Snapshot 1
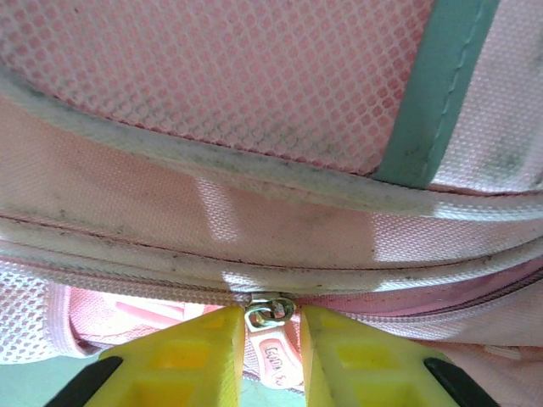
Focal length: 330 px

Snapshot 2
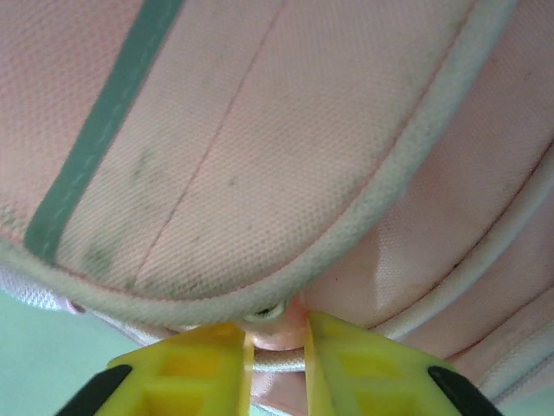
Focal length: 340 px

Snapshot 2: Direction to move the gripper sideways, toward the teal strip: left.
